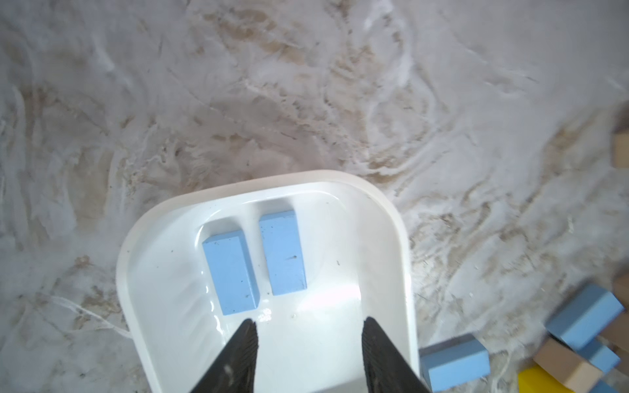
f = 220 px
Q: Suppose you trimmed away the right half of the picture. Would most of the light blue building block at (459, 363) remain?
A: no
Q: Swinging the camera left or right would put the light blue building block at (459, 363) farther from the centre of view. Which is it?
A: left
